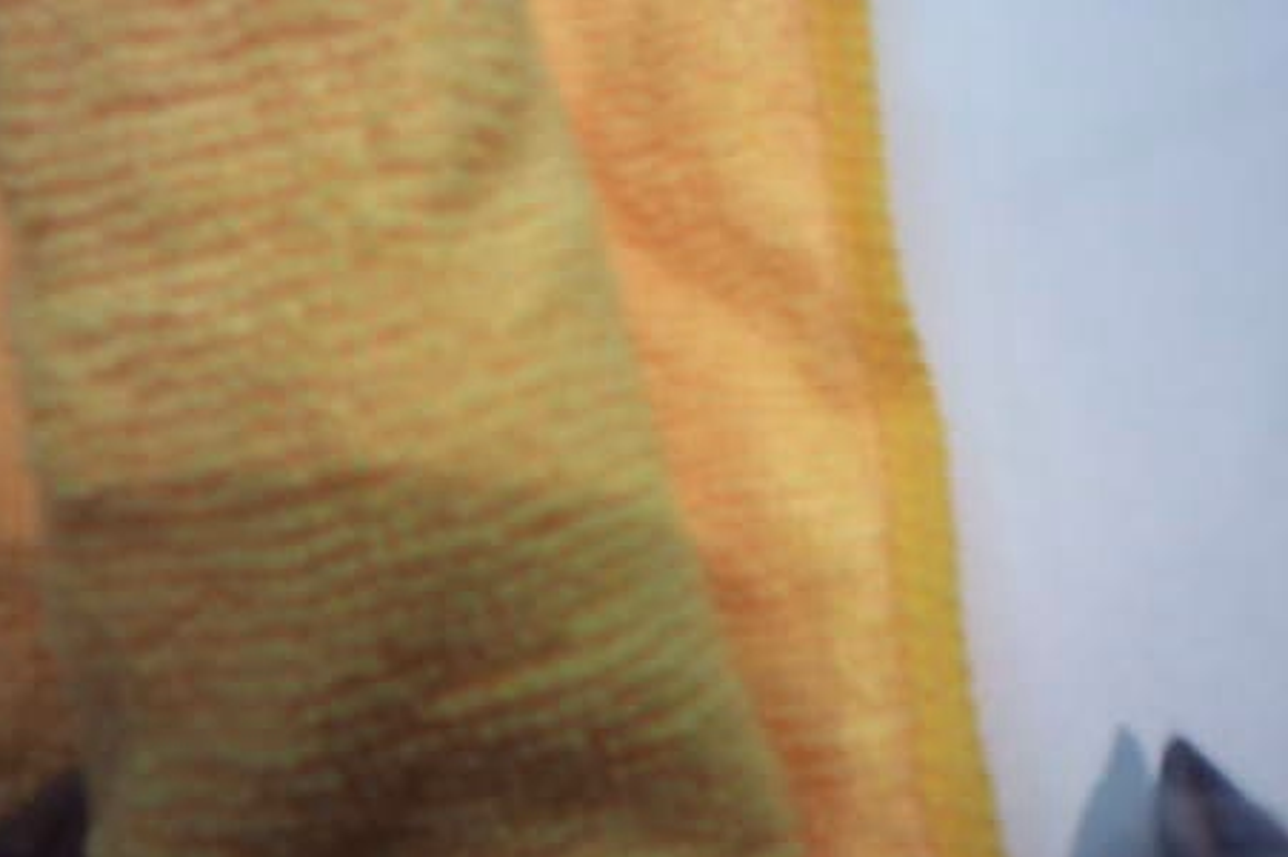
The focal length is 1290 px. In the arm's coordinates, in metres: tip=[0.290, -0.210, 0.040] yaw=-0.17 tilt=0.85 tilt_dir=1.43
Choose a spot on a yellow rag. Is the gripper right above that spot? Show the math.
Yellow rag: pixel (395, 615)
Spot straight below the gripper: (640, 793)
Gap right in the picture ≈ -0.014 m
Gap up in the picture ≈ 0.011 m
Picture right, in the arm's axes = (cos(yaw), sin(yaw)) = (cos(-0.17), sin(-0.17)) = (0.986, -0.169)
Picture up, in the arm's axes = (-sin(yaw), cos(yaw)) = (0.169, 0.986)
Move = gap right × picture right + gap up × picture up = -0.014 × (0.986, -0.169) + 0.011 × (0.169, 0.986) = (-0.012, 0.013) m
Target = tip + move = (0.290, -0.210) + (-0.012, 0.013) = (0.278, -0.197) m
Distance to move = √((-0.012)² + 0.013²) = 0.018 m
Lined up (within 0.02 m)? 0.018 < 0.02, so yes
